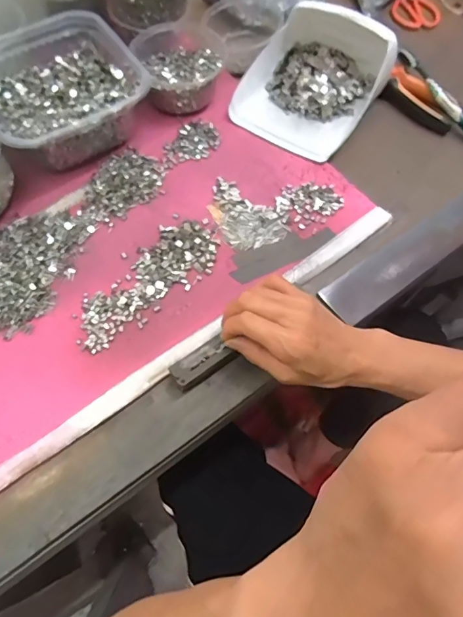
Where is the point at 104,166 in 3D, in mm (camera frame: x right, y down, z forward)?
(-147, -164, 468)

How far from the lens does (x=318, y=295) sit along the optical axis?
0.435m

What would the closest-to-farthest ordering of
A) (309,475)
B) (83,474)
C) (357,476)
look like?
1. (357,476)
2. (83,474)
3. (309,475)

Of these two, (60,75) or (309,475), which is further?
(309,475)

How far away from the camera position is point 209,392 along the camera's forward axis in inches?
15.41

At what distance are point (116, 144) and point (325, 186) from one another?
0.819 ft

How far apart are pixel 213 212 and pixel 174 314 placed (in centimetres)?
12.9

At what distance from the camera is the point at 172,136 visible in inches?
19.77

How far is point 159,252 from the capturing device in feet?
1.408

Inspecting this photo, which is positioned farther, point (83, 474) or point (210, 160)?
point (210, 160)

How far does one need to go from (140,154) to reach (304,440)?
0.750m

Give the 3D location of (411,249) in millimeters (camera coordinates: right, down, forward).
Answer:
(196, -65, 458)

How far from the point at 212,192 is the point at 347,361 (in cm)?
24.7

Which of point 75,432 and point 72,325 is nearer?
point 75,432

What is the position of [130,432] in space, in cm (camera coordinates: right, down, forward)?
(-9.2, 11.2, 37.3)

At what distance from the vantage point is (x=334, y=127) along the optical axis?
1.710ft

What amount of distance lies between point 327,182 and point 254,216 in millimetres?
104

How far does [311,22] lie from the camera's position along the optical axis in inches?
20.65

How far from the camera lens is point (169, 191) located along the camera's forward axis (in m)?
0.470

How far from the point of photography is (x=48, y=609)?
2.893 feet

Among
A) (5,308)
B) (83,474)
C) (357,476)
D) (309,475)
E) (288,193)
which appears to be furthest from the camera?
(309,475)

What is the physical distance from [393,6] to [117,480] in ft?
2.500

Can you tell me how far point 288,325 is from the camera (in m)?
0.329
